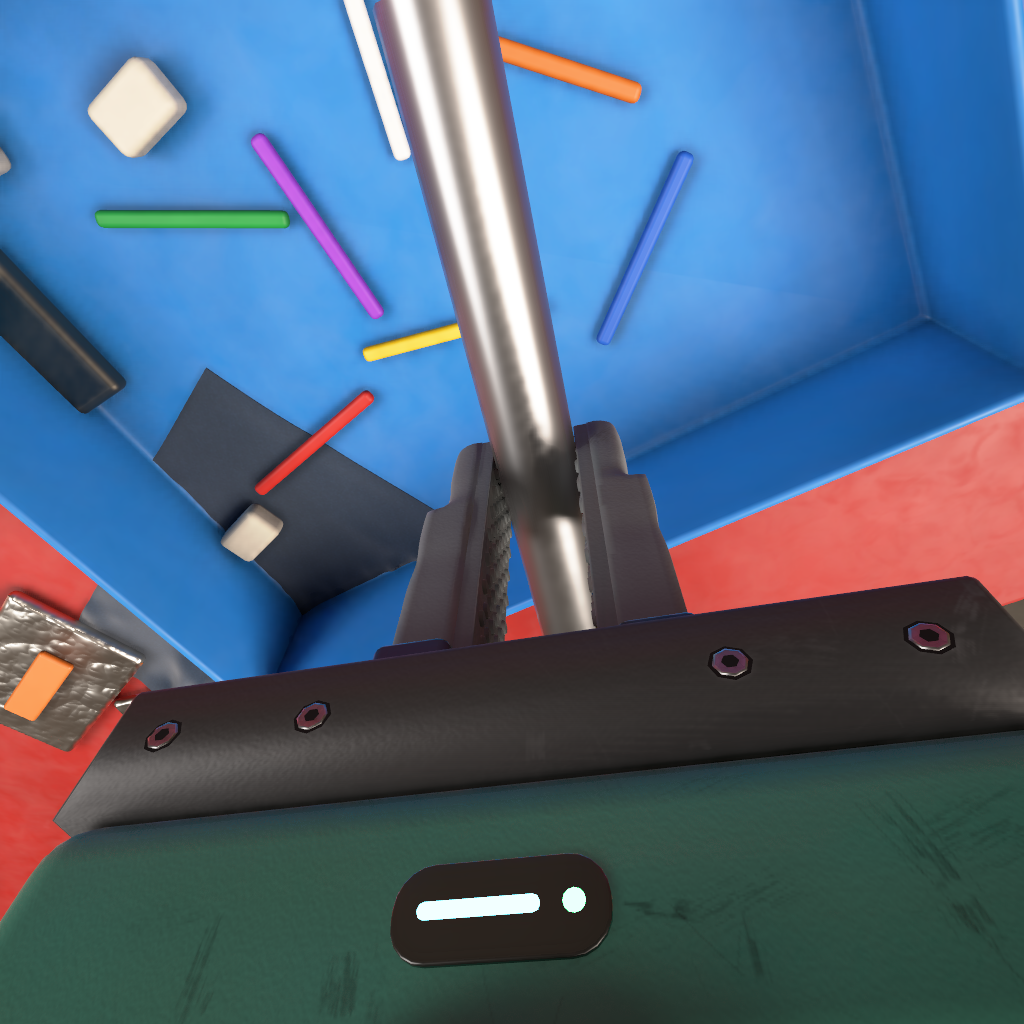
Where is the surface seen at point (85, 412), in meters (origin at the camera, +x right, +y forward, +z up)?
(-0.332, 0.482, 0.077)

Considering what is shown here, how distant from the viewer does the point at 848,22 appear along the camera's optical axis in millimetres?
354

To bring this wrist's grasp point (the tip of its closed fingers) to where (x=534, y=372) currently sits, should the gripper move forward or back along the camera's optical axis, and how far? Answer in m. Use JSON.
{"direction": "back", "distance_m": 0.033}

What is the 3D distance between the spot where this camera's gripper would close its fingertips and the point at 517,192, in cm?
6.8

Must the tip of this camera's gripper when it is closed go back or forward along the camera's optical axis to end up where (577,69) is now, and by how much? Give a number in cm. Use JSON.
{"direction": "forward", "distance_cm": 19.8}

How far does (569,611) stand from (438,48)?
125 millimetres

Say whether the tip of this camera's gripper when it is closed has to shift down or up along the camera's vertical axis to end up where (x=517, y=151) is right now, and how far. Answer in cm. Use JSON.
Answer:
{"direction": "up", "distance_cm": 5.4}

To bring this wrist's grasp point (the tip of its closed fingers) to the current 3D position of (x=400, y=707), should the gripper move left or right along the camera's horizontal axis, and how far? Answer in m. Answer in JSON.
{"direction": "left", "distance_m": 0.021}

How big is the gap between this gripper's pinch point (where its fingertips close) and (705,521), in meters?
0.27

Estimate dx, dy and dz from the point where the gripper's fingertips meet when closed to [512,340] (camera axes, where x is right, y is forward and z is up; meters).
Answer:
(-0.008, -0.038, 0.022)

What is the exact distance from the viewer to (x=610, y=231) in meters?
0.42

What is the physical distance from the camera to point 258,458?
1.705 feet

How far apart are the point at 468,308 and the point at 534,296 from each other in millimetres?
13

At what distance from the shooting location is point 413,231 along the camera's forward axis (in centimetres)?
42.0

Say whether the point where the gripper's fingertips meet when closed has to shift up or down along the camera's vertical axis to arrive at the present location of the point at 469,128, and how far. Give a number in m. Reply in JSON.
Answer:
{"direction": "up", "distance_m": 0.053}

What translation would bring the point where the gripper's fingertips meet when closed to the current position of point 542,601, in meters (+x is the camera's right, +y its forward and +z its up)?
(0.000, 0.004, -0.037)

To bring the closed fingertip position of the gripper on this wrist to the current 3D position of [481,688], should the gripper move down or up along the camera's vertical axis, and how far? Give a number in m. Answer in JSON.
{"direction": "down", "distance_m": 0.034}

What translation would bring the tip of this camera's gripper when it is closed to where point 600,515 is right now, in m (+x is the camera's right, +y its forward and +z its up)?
(0.010, -0.042, -0.013)

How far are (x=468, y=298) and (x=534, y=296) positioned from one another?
0.043 feet

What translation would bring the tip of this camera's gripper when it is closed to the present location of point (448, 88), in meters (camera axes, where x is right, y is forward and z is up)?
(-0.018, -0.061, 0.058)
